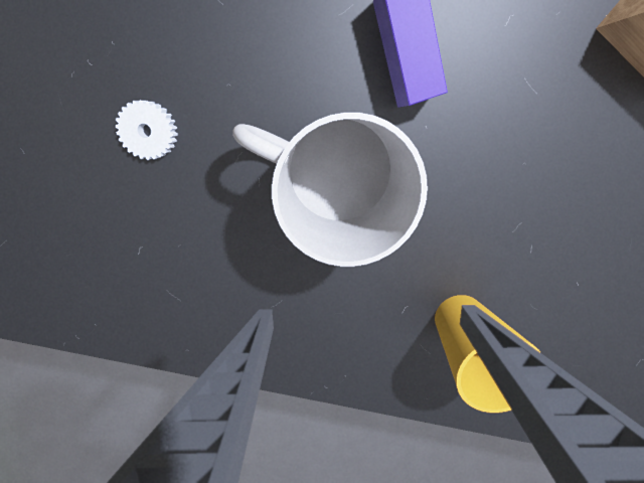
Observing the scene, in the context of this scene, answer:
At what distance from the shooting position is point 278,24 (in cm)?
27.1

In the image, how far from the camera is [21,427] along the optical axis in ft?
4.77

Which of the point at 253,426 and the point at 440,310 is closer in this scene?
the point at 440,310

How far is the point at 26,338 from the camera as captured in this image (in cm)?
35.4

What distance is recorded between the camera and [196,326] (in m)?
0.35

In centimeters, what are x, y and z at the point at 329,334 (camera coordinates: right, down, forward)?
(0.7, 9.1, 35.5)

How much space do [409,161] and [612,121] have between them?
199mm

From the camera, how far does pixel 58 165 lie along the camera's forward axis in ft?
0.99

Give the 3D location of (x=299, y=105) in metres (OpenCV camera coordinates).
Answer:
(-0.018, -0.108, 0.289)

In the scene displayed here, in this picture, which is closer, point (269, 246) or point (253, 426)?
point (269, 246)

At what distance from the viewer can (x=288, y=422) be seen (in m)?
1.45

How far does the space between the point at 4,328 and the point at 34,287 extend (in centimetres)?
5.9

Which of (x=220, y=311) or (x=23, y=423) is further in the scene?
(x=23, y=423)

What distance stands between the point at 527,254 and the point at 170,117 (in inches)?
12.96

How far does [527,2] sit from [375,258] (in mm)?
225

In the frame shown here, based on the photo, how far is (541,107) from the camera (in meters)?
0.29

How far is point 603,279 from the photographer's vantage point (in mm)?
338
